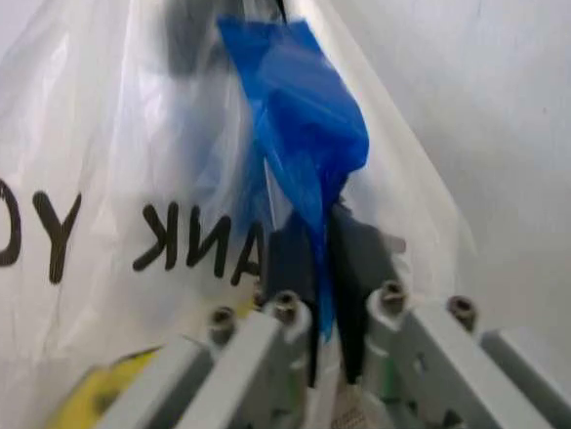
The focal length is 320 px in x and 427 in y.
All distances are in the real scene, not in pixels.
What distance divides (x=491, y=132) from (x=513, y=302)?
4.66 inches

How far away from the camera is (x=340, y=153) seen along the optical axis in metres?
0.123

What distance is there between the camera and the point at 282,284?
0.311 feet

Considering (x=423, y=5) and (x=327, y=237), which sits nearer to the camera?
(x=327, y=237)

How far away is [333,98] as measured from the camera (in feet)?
0.405

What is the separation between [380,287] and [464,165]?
17.3 centimetres

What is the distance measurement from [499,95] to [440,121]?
0.116 feet

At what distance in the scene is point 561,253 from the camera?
23.8 centimetres

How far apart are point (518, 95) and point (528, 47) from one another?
22mm

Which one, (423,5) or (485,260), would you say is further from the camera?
(485,260)

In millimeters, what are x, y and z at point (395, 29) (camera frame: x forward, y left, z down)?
(202, -69, -87)

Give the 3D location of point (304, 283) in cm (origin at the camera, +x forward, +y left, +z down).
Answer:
(9.5, -0.5, 1.6)

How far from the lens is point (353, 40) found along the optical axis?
20.7 centimetres

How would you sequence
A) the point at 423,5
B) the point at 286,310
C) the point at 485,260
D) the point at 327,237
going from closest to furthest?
the point at 286,310 < the point at 327,237 < the point at 423,5 < the point at 485,260

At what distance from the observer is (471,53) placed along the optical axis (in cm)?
19.9

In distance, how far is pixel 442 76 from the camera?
20.7 cm

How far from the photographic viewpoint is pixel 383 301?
8.7 centimetres

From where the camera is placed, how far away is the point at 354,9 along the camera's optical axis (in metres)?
0.201

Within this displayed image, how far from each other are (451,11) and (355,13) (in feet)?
0.185

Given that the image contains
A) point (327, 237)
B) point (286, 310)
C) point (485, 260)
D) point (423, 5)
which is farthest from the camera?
point (485, 260)

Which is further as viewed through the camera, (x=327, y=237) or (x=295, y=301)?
(x=327, y=237)

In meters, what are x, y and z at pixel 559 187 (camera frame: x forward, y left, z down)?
(0.220, -0.189, -0.014)

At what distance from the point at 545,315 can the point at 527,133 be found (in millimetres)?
127
